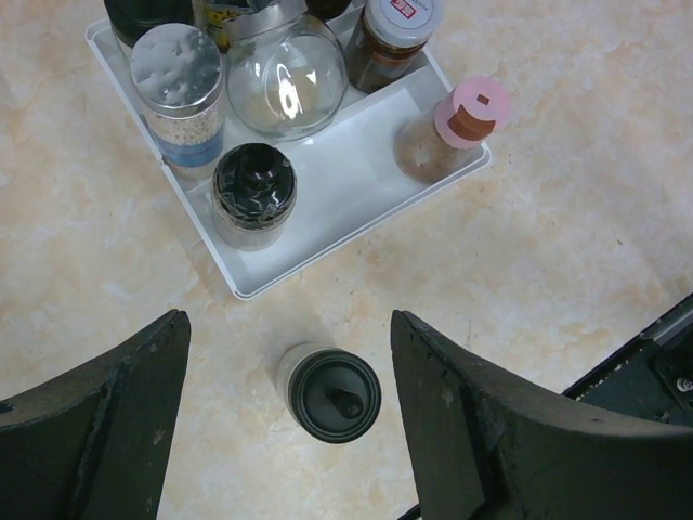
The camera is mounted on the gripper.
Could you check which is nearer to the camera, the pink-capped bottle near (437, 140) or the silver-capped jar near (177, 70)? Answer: the silver-capped jar
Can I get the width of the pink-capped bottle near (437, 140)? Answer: about 5.3 cm
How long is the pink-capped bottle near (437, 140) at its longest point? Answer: about 11.4 cm
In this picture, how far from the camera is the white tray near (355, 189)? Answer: about 45.3 cm
